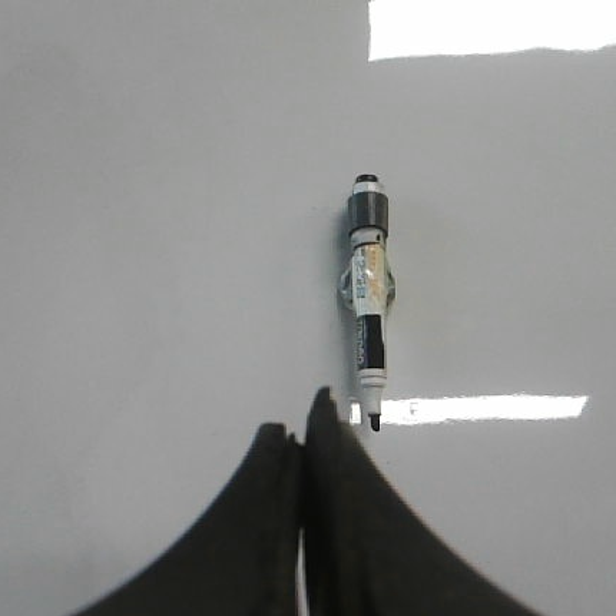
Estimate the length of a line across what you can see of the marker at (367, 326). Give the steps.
Physical size ≈ 12.2 cm
Edge pixels: (367, 175), (367, 416)
Apparent size = 416 − 175 = 241 px
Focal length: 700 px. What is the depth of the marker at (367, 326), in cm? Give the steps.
Depth = focal length × physical size ÷ apparent size = 700 × 12.2 ÷ 241 = 35.4 cm
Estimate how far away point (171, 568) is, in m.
0.075
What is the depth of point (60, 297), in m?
0.378
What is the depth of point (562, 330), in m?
0.375
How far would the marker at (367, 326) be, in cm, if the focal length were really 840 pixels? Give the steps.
Depth = focal length × physical size ÷ apparent size = 840 × 12.2 ÷ 241 = 42.5 cm
